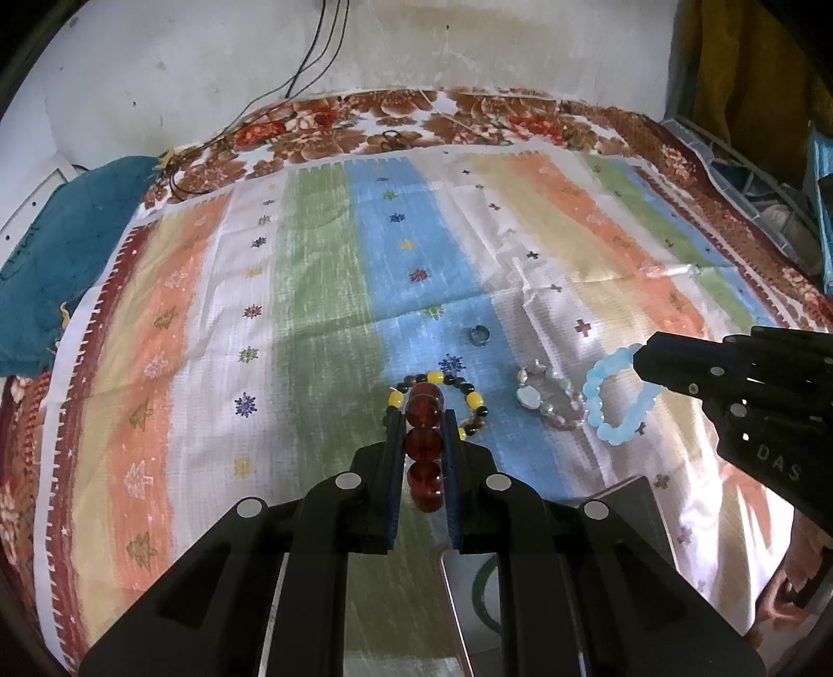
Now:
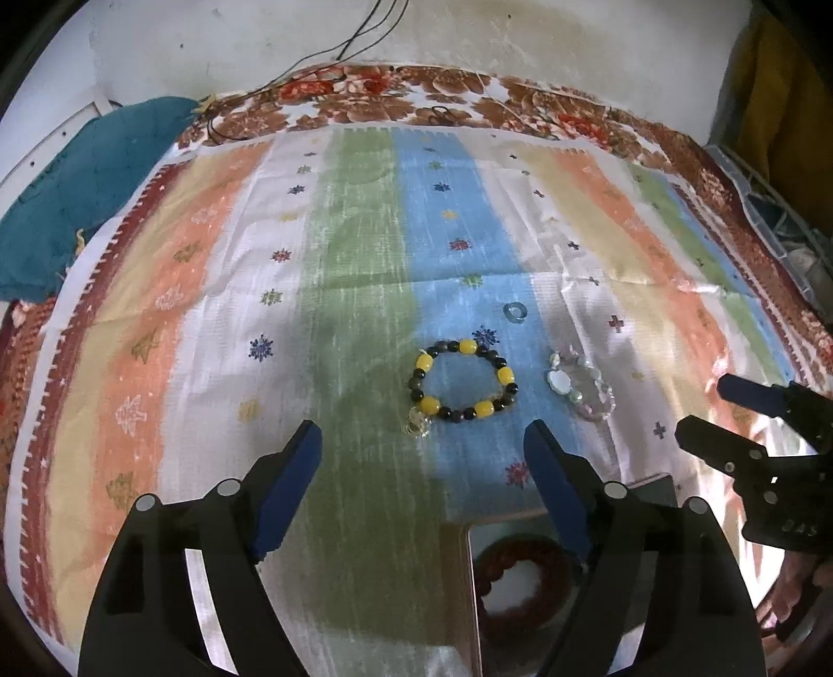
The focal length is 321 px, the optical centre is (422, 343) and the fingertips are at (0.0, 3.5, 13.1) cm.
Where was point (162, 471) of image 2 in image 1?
[174, 528]
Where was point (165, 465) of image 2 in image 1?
[177, 523]
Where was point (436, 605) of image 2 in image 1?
[436, 622]
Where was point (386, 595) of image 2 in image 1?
[388, 619]
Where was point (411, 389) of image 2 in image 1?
[386, 426]
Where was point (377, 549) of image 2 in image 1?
[374, 579]
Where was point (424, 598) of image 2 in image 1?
[424, 618]
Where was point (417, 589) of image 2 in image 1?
[417, 611]
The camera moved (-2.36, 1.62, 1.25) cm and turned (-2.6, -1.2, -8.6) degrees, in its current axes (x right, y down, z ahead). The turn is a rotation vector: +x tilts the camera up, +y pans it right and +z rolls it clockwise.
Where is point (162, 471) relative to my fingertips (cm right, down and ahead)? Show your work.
In image 1: (174, 528)
Lens distortion: too large to triangulate
Depth by eye ≈ 16.9 cm
Right of the camera ≈ -19.8 cm
Down from the camera ≈ 9.7 cm
From the fingertips = (right, down, depth) − fingertips = (-19.8, 9.7, 16.9) − (0.0, 3.5, 13.1) = (-19.8, 6.2, 3.8) cm
Is that point where the fingertips would close? no
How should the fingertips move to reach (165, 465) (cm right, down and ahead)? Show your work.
In image 1: (177, 523)
Lens distortion: too large to triangulate
Depth by eye ≈ 17.2 cm
Right of the camera ≈ -19.5 cm
Down from the camera ≈ 9.3 cm
From the fingertips = (right, down, depth) − fingertips = (-19.5, 9.3, 17.2) − (0.0, 3.5, 13.1) = (-19.5, 5.8, 4.1) cm
Is that point where the fingertips would close? no
